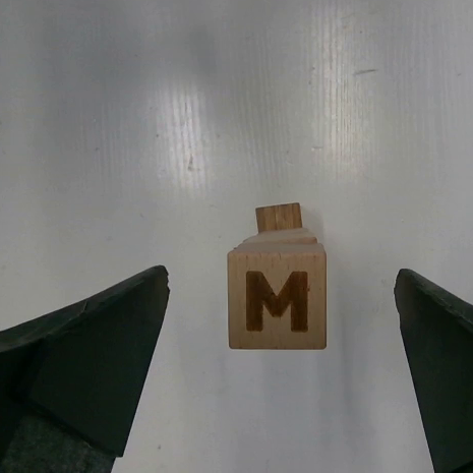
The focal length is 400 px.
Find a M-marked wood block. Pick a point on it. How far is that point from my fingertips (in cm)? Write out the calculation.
Where the fingertips would meet: pixel (281, 276), depth ≈ 14.9 cm
M-marked wood block: pixel (277, 269), depth ≈ 11.8 cm
Forward = object depth - fingertip depth = 11.8 - 14.9 = -3.1 cm
Right of the fingertips ≈ 0.0 cm
Down from the fingertips ≈ -0.6 cm
Total distance = √(forward² + right² + down²) = √((-3.1)² + 0.0² + (-0.6)²) = 3.2 cm
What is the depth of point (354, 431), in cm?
31.8
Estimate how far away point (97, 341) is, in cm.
9.9
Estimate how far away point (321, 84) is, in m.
0.304
